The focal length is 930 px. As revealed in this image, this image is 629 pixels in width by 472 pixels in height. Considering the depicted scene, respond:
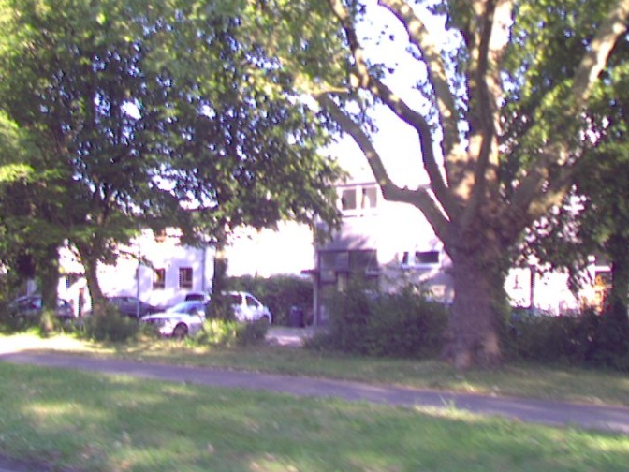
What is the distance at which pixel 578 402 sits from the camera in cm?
1231

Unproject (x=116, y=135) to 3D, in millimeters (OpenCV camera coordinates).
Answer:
(-6717, -3305, 31532)

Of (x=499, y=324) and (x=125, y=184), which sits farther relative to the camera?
(x=125, y=184)

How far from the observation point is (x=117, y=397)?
10.9 metres

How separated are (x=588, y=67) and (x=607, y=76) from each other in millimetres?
3886

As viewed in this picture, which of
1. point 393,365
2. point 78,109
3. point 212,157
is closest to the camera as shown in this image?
point 393,365

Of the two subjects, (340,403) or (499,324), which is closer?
(340,403)

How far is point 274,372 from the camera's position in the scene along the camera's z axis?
1575cm

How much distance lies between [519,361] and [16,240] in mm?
18025

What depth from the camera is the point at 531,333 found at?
21.1m

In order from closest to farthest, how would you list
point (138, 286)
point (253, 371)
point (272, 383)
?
point (272, 383)
point (253, 371)
point (138, 286)

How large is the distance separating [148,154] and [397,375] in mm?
16590

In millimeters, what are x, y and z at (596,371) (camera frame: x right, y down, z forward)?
(4888, 2284, 16412)

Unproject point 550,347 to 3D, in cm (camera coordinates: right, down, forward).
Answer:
(498, 231, 1988)

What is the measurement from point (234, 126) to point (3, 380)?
49.5 feet

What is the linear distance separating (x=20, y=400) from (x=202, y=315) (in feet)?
71.2

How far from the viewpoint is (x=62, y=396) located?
11203 mm

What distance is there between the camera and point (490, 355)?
58.2 ft

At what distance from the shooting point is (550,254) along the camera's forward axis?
69.8 ft

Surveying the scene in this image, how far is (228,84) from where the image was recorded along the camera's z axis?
29019 mm

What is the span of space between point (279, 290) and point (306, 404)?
40.3 metres

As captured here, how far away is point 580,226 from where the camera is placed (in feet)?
68.5

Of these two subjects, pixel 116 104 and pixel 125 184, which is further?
pixel 116 104
